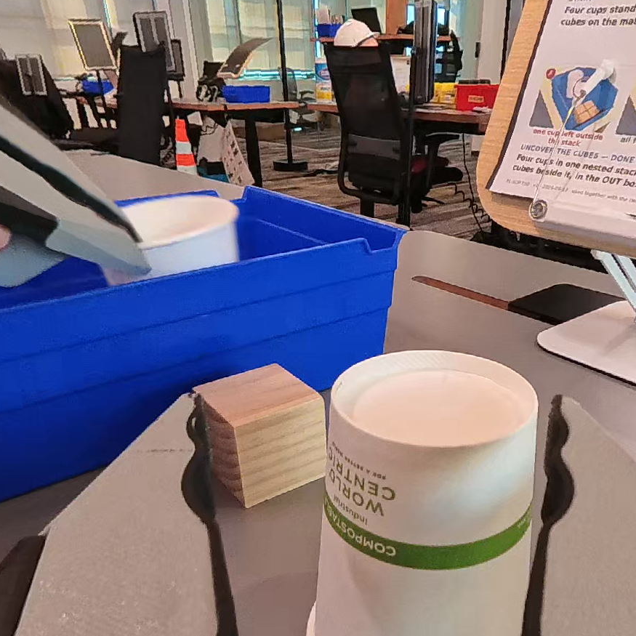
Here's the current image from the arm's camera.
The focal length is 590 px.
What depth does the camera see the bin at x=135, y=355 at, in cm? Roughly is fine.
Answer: ~32 centimetres
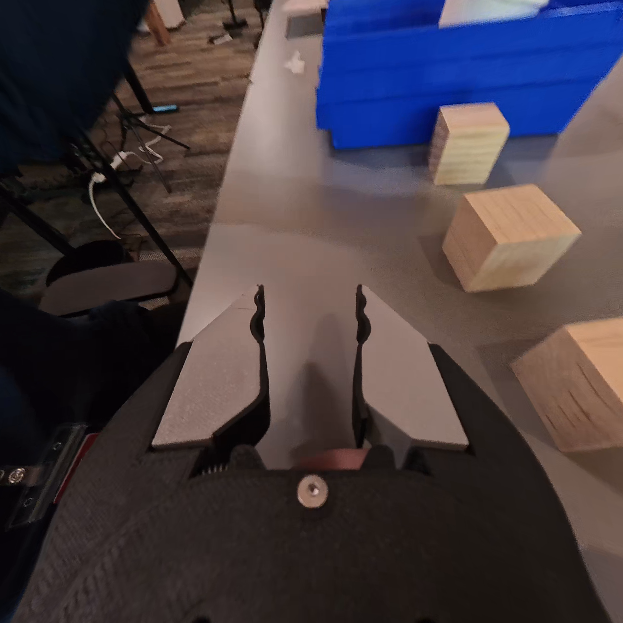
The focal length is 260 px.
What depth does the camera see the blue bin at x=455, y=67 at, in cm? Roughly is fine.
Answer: ~25 centimetres
